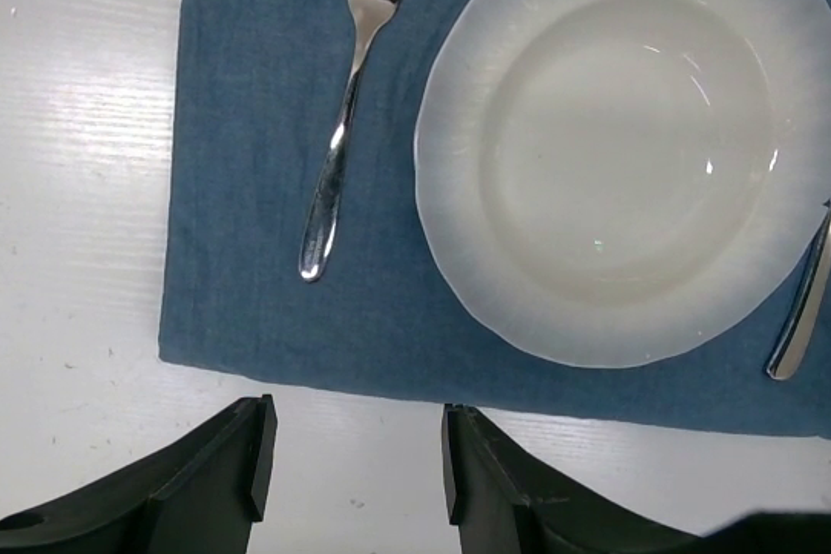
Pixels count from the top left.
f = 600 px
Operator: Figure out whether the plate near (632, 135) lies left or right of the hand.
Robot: Right
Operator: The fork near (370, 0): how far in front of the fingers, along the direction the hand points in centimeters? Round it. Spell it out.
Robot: Twenty-three centimetres
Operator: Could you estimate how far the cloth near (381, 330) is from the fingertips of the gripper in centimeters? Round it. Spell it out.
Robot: Nineteen centimetres
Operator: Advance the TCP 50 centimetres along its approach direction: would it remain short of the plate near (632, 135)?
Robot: Nope
